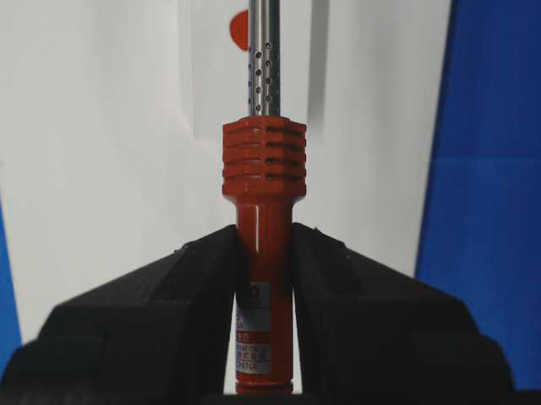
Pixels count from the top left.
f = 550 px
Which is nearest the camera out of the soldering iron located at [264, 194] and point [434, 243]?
soldering iron located at [264, 194]

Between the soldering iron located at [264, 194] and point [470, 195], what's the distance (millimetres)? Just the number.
225

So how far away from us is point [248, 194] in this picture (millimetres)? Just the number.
145

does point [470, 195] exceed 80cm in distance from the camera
Nope

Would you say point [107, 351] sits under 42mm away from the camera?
Nope

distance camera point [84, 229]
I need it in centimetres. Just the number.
29.4

